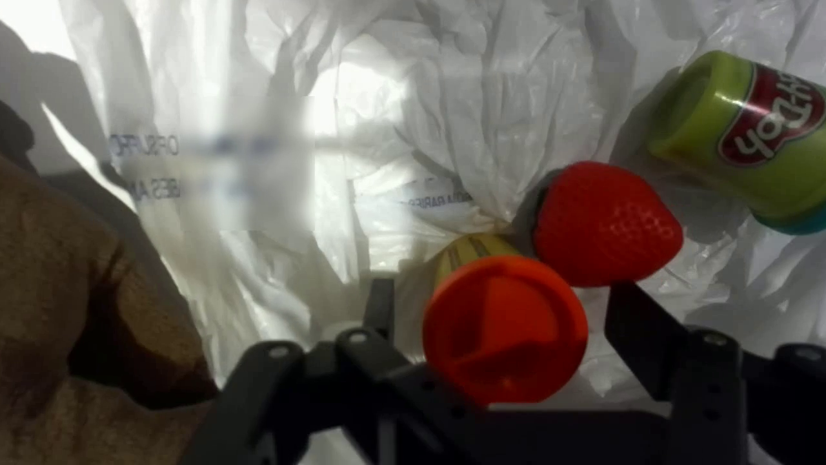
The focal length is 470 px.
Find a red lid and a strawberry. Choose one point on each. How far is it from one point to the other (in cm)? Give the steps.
Red lid: pixel (506, 325), depth ≈ 14.8 cm
Strawberry: pixel (609, 231), depth ≈ 15.3 cm
Gap in the image plane ≈ 4.5 cm
Depth gap = 15.3 - 14.8 = 0.5 cm
Straight-line distance = √(gap in the image plane² + depth gap²) = √(4.5² + 0.5²) = 4.5 cm
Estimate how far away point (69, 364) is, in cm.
16.2
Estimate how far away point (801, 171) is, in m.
0.14
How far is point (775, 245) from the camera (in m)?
0.18
